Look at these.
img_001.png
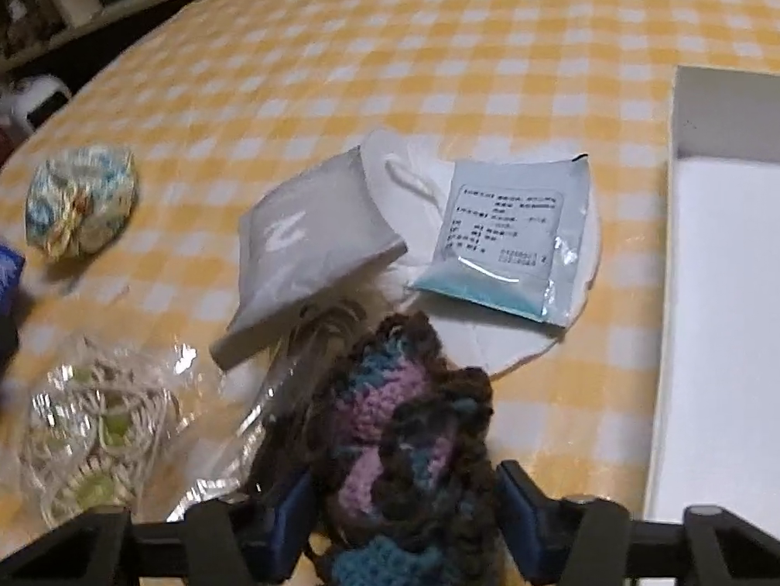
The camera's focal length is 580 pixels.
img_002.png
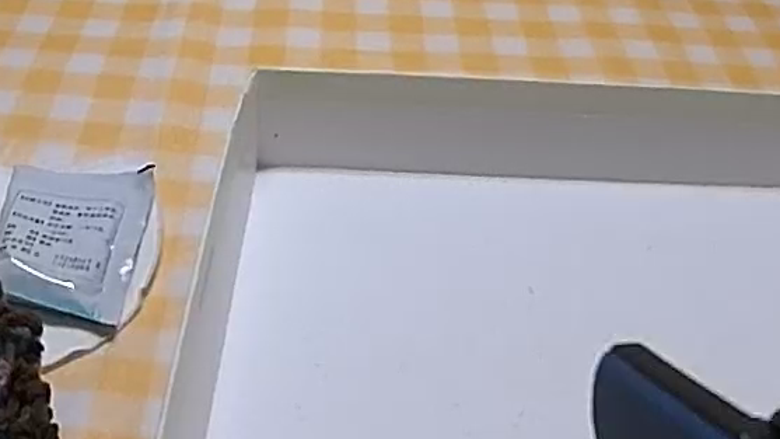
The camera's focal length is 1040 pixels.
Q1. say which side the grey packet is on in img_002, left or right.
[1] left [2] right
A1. [1] left

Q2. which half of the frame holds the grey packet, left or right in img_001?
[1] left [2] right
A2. [2] right

